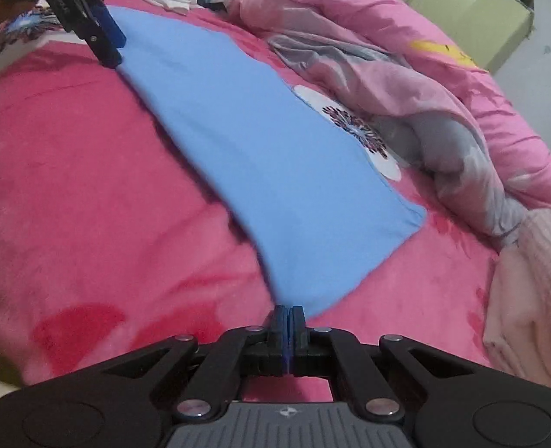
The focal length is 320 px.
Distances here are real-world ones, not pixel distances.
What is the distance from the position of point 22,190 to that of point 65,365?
0.088 meters

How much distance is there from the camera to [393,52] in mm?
551

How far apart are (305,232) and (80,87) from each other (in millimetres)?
197

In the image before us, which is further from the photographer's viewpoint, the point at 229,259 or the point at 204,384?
the point at 229,259

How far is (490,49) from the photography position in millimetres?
1557

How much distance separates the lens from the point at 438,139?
466 mm

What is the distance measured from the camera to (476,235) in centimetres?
50.0

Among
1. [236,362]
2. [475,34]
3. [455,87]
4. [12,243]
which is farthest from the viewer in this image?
[475,34]

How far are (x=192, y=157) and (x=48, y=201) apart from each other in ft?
0.297

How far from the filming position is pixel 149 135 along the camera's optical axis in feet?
0.636

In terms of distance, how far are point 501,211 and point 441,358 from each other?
21.60 inches

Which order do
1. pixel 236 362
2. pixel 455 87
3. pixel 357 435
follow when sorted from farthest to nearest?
1. pixel 455 87
2. pixel 236 362
3. pixel 357 435

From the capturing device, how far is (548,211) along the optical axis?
14.32 inches

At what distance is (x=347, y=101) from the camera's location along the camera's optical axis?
0.575 meters

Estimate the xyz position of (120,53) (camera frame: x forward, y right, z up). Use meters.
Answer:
(0.259, -0.152, 0.167)

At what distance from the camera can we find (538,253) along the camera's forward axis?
279mm

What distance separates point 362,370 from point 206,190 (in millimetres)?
142

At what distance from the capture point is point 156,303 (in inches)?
4.85

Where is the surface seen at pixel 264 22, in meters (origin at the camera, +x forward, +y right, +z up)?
(0.624, -0.028, 0.450)

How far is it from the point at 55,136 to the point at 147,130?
63mm

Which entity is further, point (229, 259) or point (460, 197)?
point (460, 197)

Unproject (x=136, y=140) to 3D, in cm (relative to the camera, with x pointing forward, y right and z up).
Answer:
(18.5, -8.7, 5.2)

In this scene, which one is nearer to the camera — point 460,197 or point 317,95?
point 460,197
